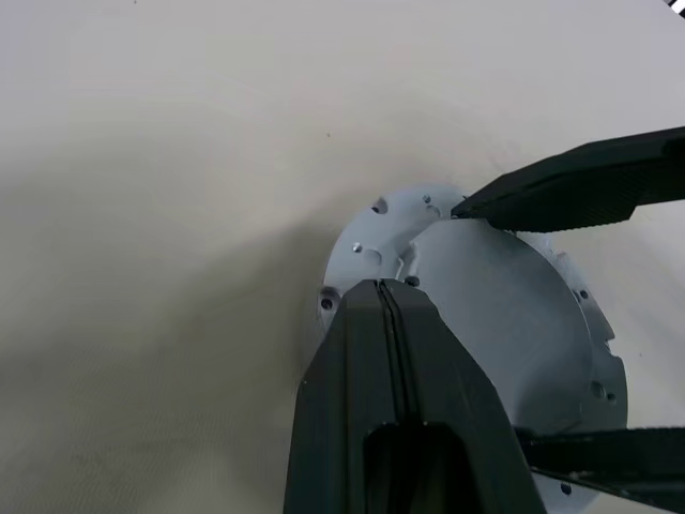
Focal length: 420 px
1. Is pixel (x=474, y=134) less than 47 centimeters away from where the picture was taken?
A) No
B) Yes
B
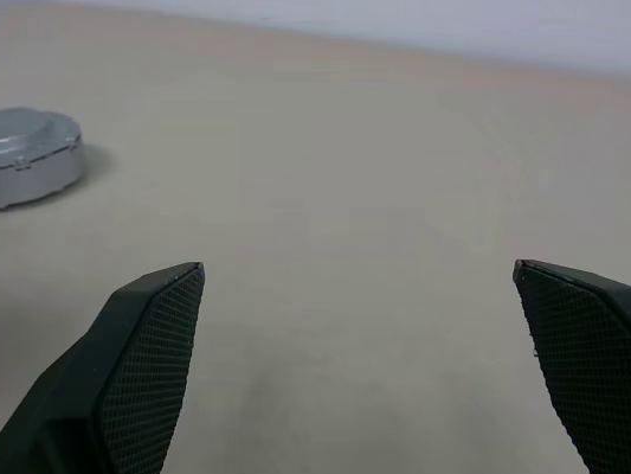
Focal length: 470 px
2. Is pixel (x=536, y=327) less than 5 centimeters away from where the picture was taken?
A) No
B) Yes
A
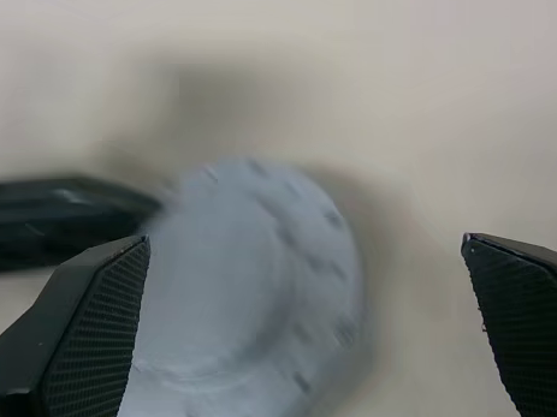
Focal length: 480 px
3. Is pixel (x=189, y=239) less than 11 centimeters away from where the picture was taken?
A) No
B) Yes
A
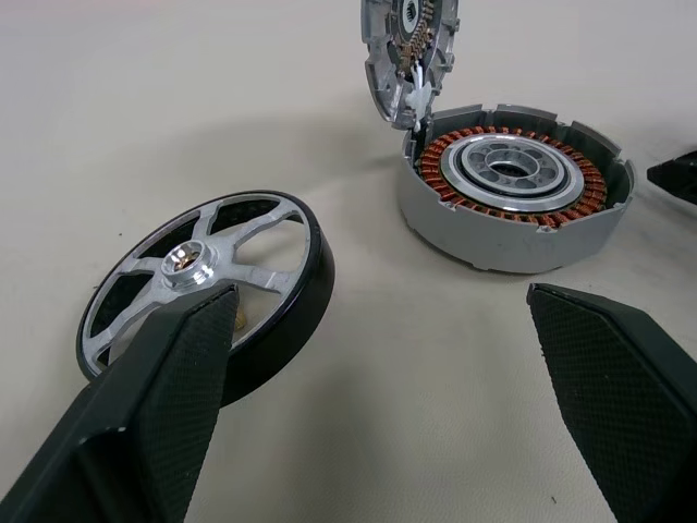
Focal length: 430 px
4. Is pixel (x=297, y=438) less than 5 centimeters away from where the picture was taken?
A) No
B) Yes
A
